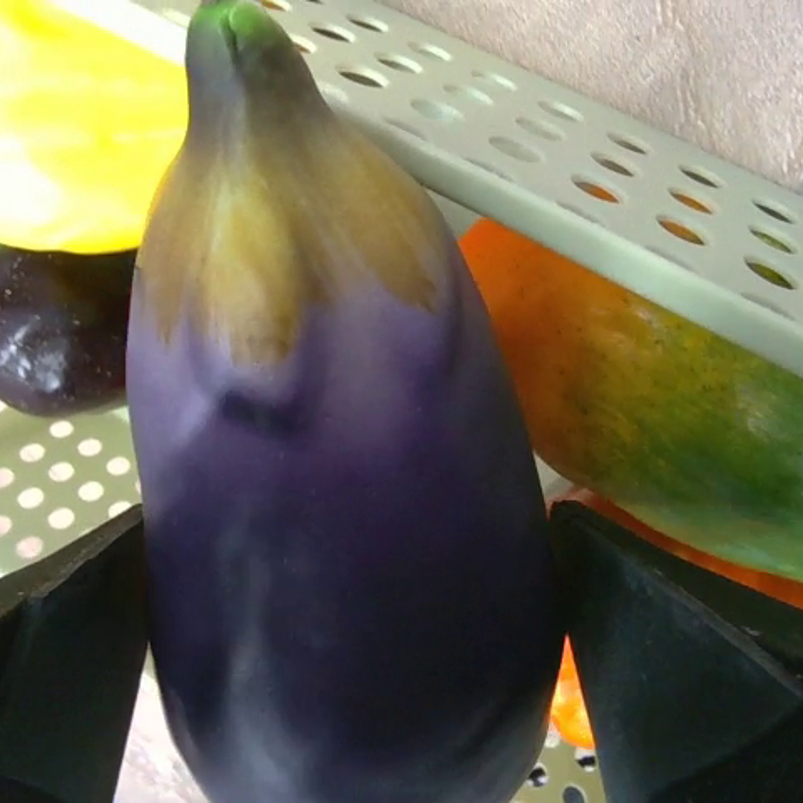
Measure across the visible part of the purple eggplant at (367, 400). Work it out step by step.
Actual size: about 5.5 cm
Endpoints: (130, 423), (510, 387)
Size in pixels = sqrt((510 - 130)^2 + (423 - 387)^2) = 382 px
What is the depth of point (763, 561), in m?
0.141
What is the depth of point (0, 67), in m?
0.140
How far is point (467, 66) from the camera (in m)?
0.141
